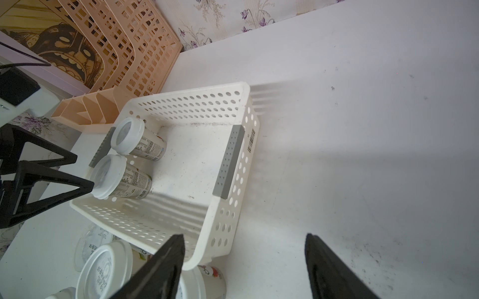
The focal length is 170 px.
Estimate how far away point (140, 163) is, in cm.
37.0
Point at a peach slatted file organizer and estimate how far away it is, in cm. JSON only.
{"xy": [92, 32], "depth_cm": 48.8}
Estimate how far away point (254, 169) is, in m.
0.26
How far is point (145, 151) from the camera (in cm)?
33.2
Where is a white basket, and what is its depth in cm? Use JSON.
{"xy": [193, 117], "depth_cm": 34.7}
